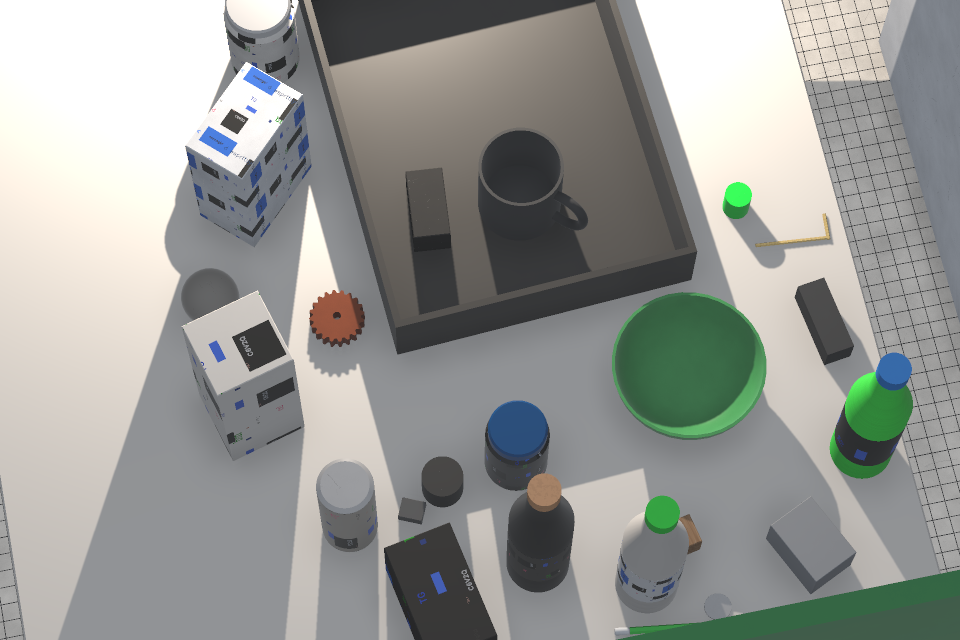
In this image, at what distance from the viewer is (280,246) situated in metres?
2.80

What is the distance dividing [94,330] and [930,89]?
1.38m

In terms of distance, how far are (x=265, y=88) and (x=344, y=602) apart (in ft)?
1.61

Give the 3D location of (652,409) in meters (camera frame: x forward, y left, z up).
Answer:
(2.730, -0.167, -0.087)

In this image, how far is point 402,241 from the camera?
9.176ft

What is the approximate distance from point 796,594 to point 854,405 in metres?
0.21

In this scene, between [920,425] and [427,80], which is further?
[920,425]

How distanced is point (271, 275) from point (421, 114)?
227 mm

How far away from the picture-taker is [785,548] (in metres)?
2.65

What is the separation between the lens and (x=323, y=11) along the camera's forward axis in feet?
9.47

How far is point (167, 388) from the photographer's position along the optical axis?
2.74 meters

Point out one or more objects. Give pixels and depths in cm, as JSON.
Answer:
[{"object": "ball", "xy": [207, 292], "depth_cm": 271.9}, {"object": "can", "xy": [347, 504], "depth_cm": 256.4}]

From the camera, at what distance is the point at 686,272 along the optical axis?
9.067 ft

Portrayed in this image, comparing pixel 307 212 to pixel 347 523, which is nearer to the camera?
pixel 347 523

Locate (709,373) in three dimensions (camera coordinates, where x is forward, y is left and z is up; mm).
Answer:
(2749, -223, -52)

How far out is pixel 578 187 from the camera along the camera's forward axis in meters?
2.82

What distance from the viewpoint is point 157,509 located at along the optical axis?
270.1 cm

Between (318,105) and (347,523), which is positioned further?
(318,105)
